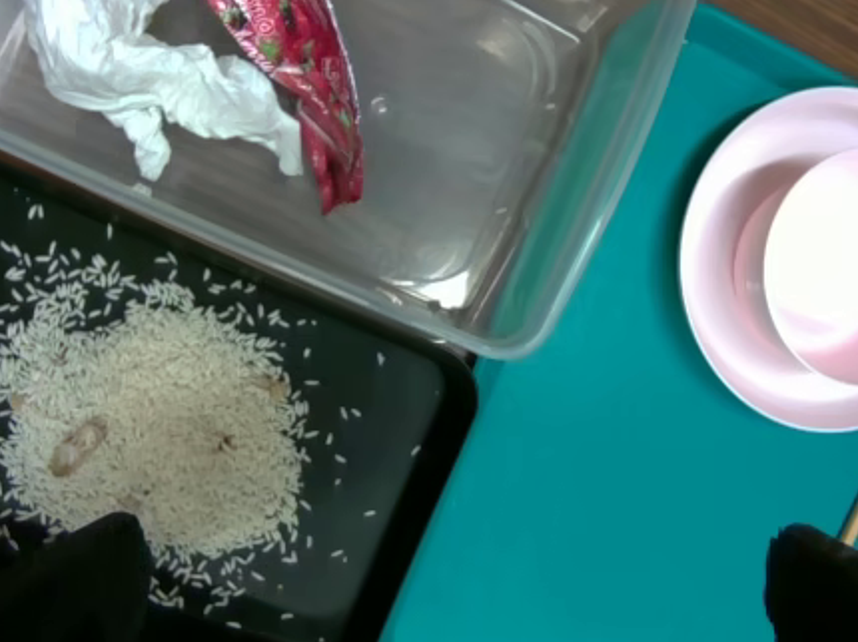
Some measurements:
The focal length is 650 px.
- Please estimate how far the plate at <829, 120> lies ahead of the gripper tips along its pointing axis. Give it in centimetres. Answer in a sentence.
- Counting only the direction the gripper points, the plate at <829, 120> is ahead of the jaw tips by 29.3cm.
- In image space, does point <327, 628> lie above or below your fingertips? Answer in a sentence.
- In the image, point <327, 628> is below the fingertips.
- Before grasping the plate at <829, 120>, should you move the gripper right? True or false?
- true
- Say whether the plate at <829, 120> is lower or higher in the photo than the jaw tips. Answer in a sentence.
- In the photo, the plate at <829, 120> appears higher than the jaw tips.
